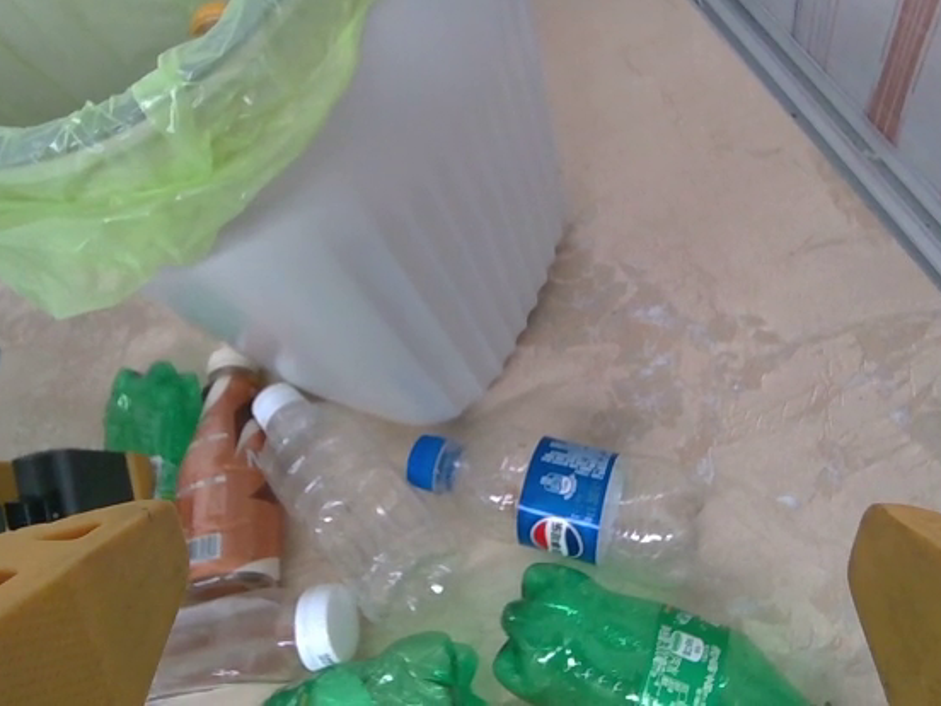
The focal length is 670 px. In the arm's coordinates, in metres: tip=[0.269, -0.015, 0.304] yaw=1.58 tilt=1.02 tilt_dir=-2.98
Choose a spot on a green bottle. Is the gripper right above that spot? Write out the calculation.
Green bottle: at (587, 645)
Where the gripper would land: (650, 639)
Offset right in the picture ≈ -0.028 m
Offset up in the picture ≈ -0.002 m
Picture right, in the arm's axes = (cos(yaw), sin(yaw)) = (cos(1.58), sin(1.58)) = (-0.009, 1.000)
Picture up, in the arm's axes = (-sin(yaw), cos(yaw)) = (-1.000, -0.009)
Move = offset right * picture right + offset up * picture up = -0.028 * (-0.009, 1.000) + (-0.002) * (-1.000, -0.009) = (0.002, -0.028) m
Goal = tip + move = (0.269, -0.015) + (0.002, -0.028) = (0.271, -0.043) m
Length of the move = sqrt(0.002^2 + (-0.028)^2) = 0.028 m
Lined up (within 0.02 m)? 0.028 >= 0.02, so no
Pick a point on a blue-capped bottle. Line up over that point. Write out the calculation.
Blue-capped bottle: at (582, 502)
Where the gripper would land: (650, 639)
Offset right in the picture ≈ -0.026 m
Offset up in the picture ≈ 0.060 m
Picture right, in the arm's axes = (cos(yaw), sin(yaw)) = (cos(1.58), sin(1.58)) = (-0.009, 1.000)
Picture up, in the arm's axes = (-sin(yaw), cos(yaw)) = (-1.000, -0.009)
Move = offset right * picture right + offset up * picture up = -0.026 * (-0.009, 1.000) + 0.060 * (-1.000, -0.009) = (-0.060, -0.027) m
Goal = tip + move = (0.269, -0.015) + (-0.060, -0.027) = (0.209, -0.042) m
Length of the move = sqrt((-0.060)^2 + (-0.027)^2) = 0.066 m
Lined up to begin with (within 0.02 m)? 0.066 >= 0.02, so no
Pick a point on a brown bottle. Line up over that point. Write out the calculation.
Brown bottle: at (230, 514)
Where the gripper would land: (650, 639)
Offset right in the picture ≈ -0.221 m
Offset up in the picture ≈ 0.064 m
Picture right, in the arm's axes = (cos(yaw), sin(yaw)) = (cos(1.58), sin(1.58)) = (-0.009, 1.000)
Picture up, in the arm's axes = (-sin(yaw), cos(yaw)) = (-1.000, -0.009)
Move = offset right * picture right + offset up * picture up = -0.221 * (-0.009, 1.000) + 0.064 * (-1.000, -0.009) = (-0.062, -0.222) m
Goal = tip + move = (0.269, -0.015) + (-0.062, -0.222) = (0.207, -0.237) m
Length of the move = sqrt((-0.062)^2 + (-0.222)^2) = 0.230 m
Lined up to begin with (within 0.02 m)? 0.230 >= 0.02, so no
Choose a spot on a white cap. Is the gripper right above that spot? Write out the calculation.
White cap: at (324, 619)
Where the gripper would land: (650, 639)
Offset right in the picture ≈ -0.160 m
Offset up in the picture ≈ 0.010 m
Picture right, in the arm's axes = (cos(yaw), sin(yaw)) = (cos(1.58), sin(1.58)) = (-0.009, 1.000)
Picture up, in the arm's axes = (-sin(yaw), cos(yaw)) = (-1.000, -0.009)
Move = offset right * picture right + offset up * picture up = -0.160 * (-0.009, 1.000) + 0.010 * (-1.000, -0.009) = (-0.009, -0.160) m
Goal = tip + move = (0.269, -0.015) + (-0.009, -0.160) = (0.260, -0.175) m
Length of the move = sqrt((-0.009)^2 + (-0.160)^2) = 0.160 m
Lined up (within 0.02 m)? 0.160 >= 0.02, so no
